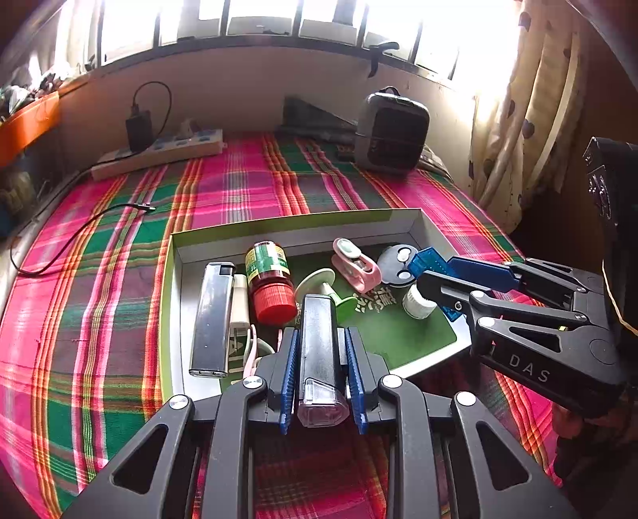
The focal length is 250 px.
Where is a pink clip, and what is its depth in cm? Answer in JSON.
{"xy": [359, 271], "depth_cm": 18.9}
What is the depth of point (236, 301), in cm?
15.6
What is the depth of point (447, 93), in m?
0.452
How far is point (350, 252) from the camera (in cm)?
19.8
